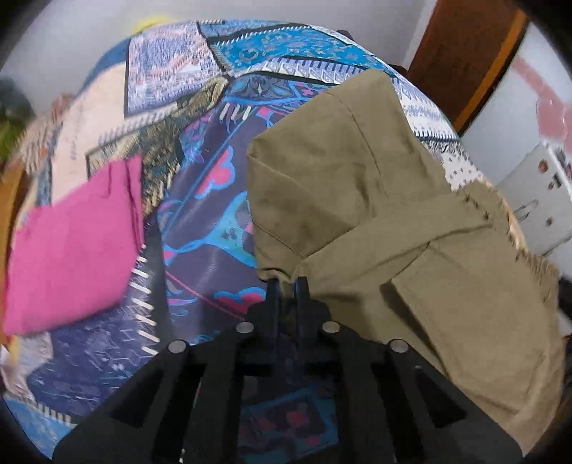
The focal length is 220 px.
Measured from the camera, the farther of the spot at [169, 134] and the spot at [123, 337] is the spot at [169, 134].
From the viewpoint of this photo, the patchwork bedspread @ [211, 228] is 0.127 m away.
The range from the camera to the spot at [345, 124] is 0.130 m.
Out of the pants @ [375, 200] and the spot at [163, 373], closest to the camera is the spot at [163, 373].
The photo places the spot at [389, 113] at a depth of 0.140 m.
